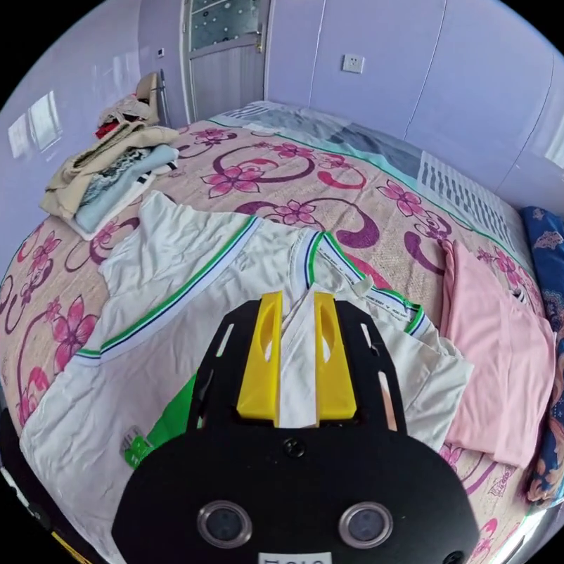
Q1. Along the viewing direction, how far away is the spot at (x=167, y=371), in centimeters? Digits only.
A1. 18

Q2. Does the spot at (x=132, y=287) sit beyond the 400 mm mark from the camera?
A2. no

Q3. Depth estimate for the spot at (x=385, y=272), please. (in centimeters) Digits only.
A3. 27

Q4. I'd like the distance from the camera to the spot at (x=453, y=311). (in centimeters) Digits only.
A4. 21

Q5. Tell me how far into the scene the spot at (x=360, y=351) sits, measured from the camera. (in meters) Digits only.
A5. 0.08

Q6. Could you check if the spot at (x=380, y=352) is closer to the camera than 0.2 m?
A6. yes

